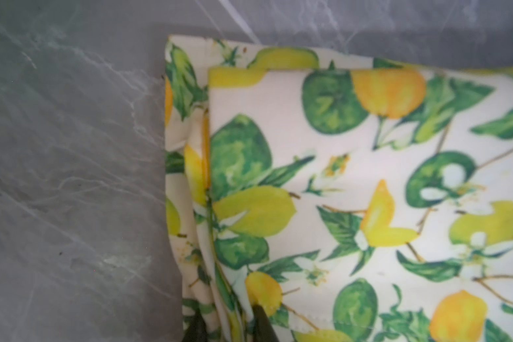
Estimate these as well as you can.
Give me the side offset to the cloth at <359, 199>, measured from the fingertips. No need to be exact.
Answer: Right by 5cm.
Does the hand have to go higher or lower in its camera image to point at the cloth at <359, 199>?
Answer: Up.
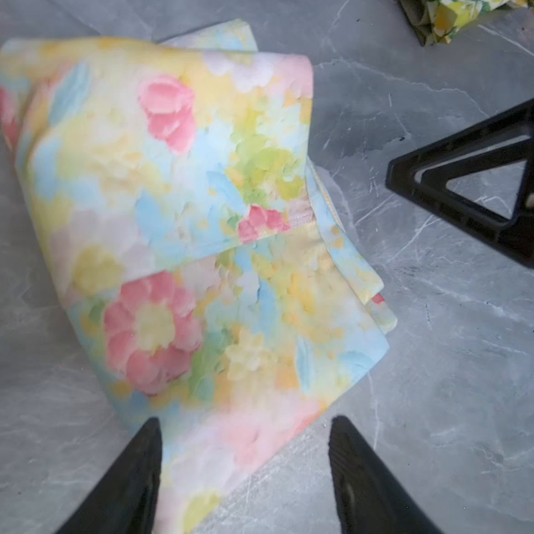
Give me the side offset to the cloth at <218, 288>, measured from the fingertips. No need to be exact.
Answer: Left by 2cm.
